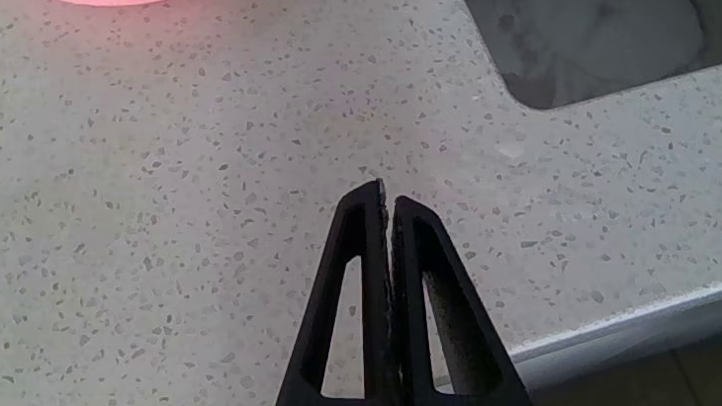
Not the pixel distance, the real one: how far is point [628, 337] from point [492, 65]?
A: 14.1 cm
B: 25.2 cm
A: 14.1 cm
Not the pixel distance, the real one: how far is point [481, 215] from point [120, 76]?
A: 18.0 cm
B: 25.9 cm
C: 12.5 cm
A: 18.0 cm
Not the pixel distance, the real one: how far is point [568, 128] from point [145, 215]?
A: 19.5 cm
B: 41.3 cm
A: 19.5 cm
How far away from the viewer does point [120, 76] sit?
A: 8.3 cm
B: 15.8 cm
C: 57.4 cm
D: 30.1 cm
D: 30.1 cm
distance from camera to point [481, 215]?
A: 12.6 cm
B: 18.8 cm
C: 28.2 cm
C: 28.2 cm
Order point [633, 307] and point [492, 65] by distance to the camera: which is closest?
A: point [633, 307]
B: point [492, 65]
A: point [633, 307]
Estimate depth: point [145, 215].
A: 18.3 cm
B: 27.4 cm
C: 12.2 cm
B: 27.4 cm
